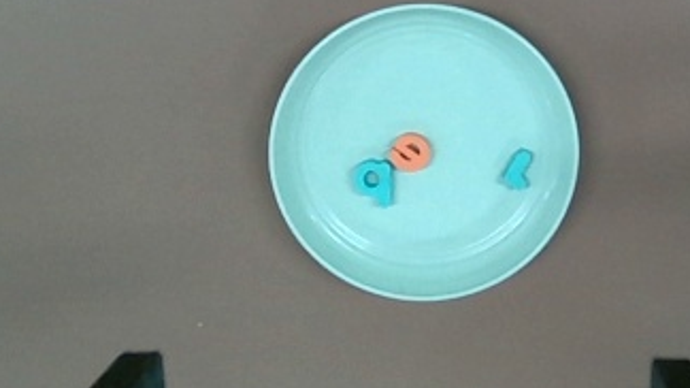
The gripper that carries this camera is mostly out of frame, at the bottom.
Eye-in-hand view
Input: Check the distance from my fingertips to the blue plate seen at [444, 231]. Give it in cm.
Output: about 40.2 centimeters
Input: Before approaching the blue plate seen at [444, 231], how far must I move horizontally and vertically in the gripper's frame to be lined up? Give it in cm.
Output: 0.3 centimeters to the left / 9.2 centimeters down
